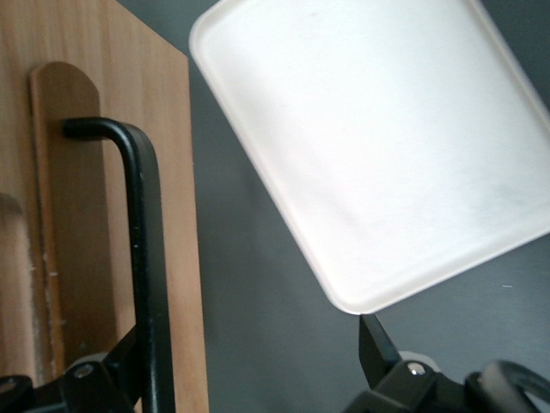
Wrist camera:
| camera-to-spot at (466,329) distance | 35.1 centimeters |
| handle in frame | yes |
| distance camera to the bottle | no bottle in view |
